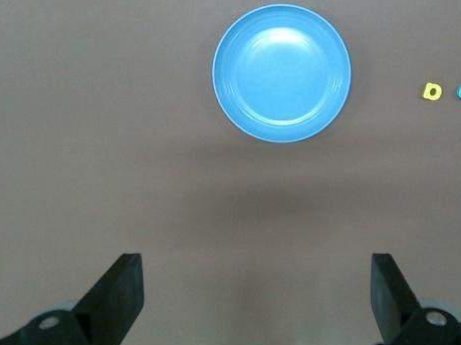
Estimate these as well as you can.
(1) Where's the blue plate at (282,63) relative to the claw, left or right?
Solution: right
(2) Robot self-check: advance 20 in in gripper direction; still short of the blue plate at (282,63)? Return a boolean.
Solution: false
